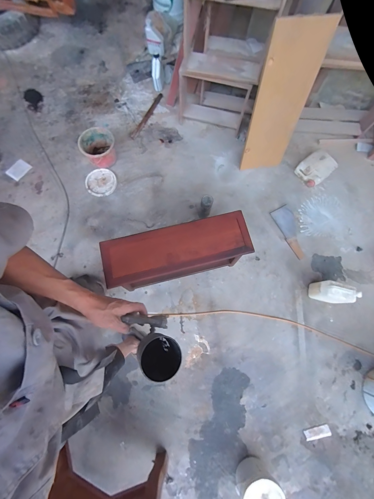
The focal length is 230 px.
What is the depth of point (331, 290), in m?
1.199
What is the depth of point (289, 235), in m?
1.422
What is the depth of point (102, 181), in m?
1.468
